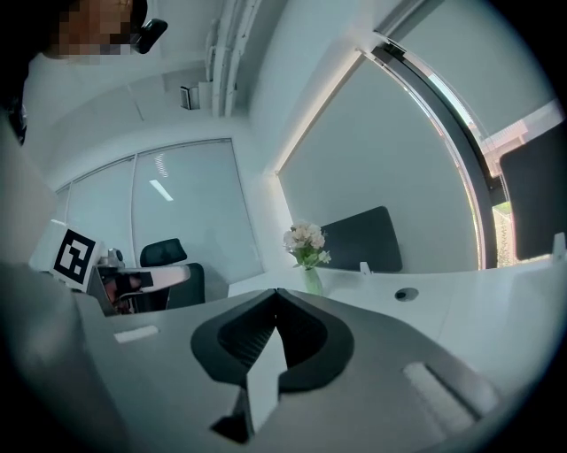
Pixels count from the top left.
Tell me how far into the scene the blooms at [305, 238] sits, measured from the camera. Close to 36.6 cm.
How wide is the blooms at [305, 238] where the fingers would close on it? Close to 11.0 cm.
